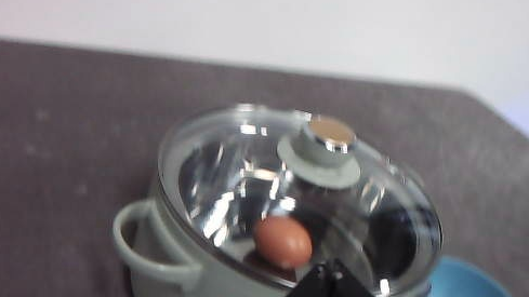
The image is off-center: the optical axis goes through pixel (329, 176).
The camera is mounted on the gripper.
**Question:** How would the fingertips need to move, in cm along the camera axes x right, y down, z forward, to reach the lid? Give x, y, z.
**Answer:** (-8.2, -3.8, 33.6)

**Question:** In the camera's frame, with x right, y down, z forward, what is the (x, y, z) position of the brown egg in cm?
**Answer:** (-4.0, 5.7, 42.9)

